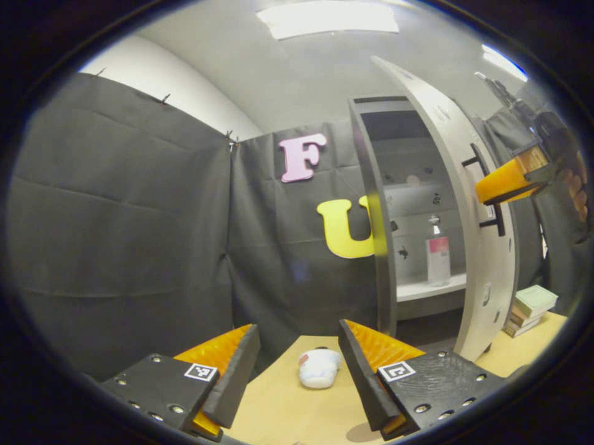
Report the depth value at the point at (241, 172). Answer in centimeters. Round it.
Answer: 135 cm
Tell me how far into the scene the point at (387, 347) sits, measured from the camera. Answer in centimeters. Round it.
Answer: 9 cm
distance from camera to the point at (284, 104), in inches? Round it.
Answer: 99 in
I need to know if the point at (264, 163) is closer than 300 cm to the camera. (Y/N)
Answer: Y
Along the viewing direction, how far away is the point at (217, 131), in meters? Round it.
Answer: 1.35 m
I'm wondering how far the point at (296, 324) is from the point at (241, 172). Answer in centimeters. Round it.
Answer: 120 cm
